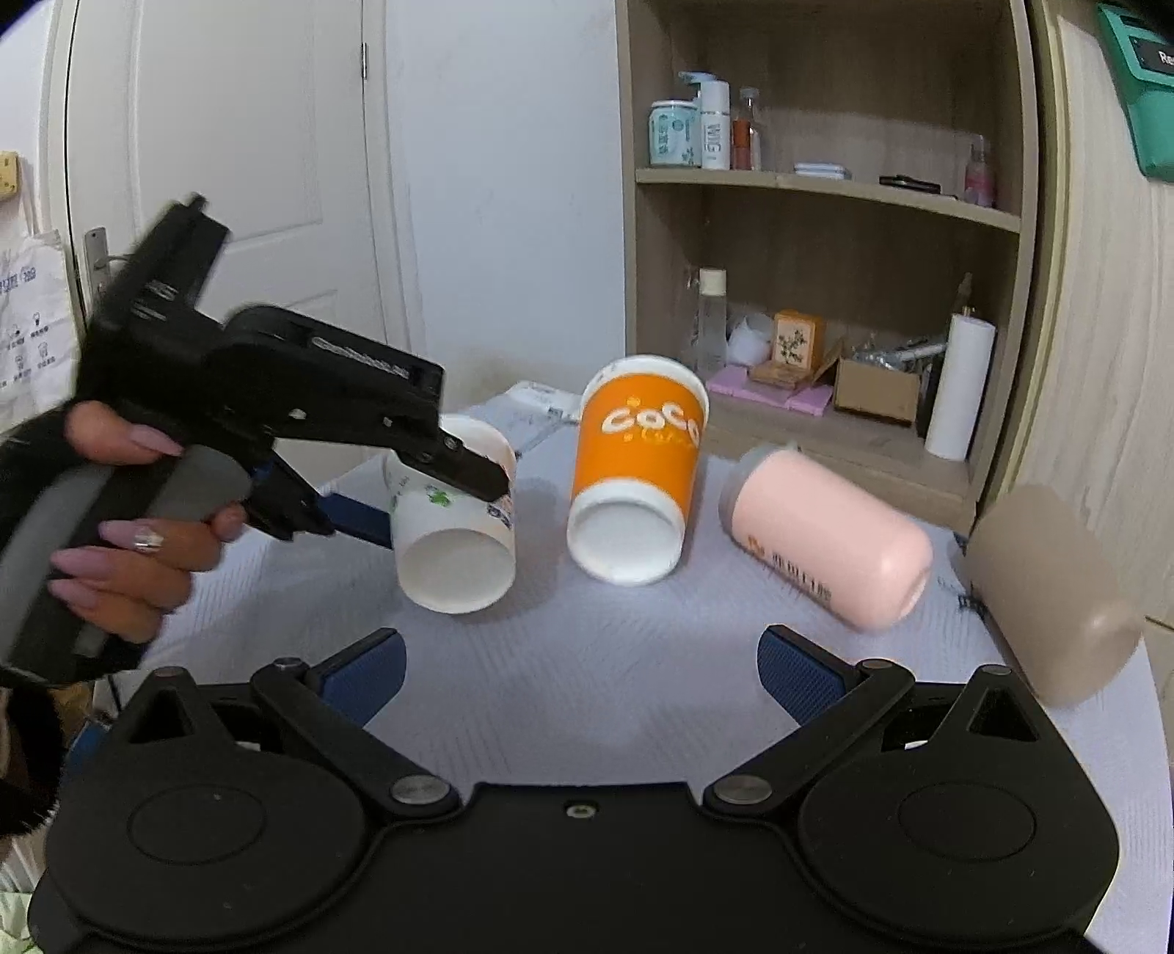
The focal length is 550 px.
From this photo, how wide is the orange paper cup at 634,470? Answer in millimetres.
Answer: 68 mm.
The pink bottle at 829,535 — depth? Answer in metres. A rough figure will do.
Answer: 0.24 m.
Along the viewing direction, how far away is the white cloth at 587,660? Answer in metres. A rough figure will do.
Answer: 0.25 m.
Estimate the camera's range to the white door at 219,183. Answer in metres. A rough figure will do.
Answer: 0.80 m.
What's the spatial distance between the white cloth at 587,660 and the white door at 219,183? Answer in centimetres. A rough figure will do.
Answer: 119 cm.
